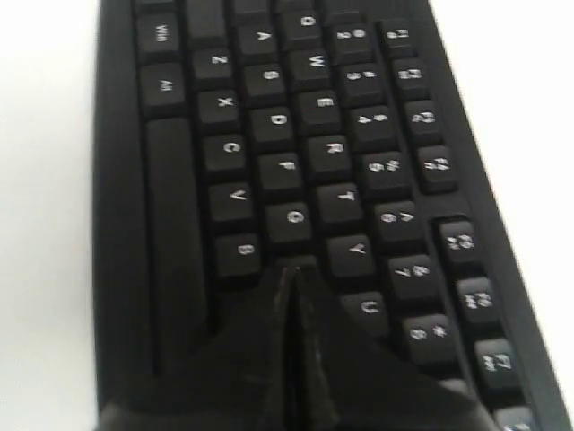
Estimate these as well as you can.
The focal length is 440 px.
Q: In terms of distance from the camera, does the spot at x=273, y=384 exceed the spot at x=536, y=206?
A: no
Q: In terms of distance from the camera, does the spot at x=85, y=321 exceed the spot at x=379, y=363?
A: yes
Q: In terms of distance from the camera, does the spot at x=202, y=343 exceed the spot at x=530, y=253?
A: no
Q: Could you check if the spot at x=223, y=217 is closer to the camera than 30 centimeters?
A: yes
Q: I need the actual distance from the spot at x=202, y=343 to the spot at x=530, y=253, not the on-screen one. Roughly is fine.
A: 13 centimeters
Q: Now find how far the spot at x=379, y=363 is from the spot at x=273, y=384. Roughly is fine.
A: 2 centimeters
